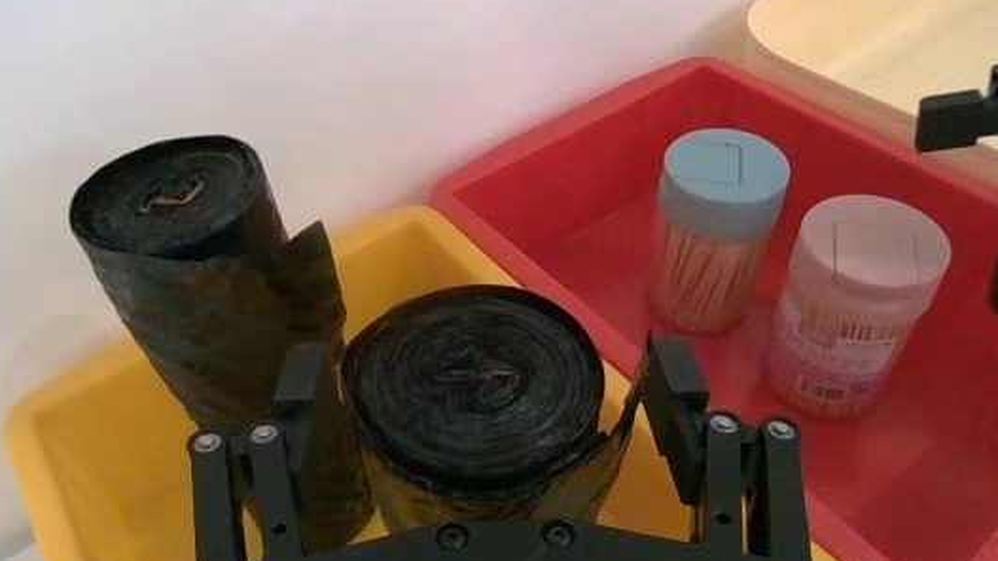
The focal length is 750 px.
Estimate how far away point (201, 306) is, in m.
0.170
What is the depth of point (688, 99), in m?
0.396
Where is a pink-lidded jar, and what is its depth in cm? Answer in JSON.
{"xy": [870, 264], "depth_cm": 26.1}
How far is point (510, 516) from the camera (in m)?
0.122
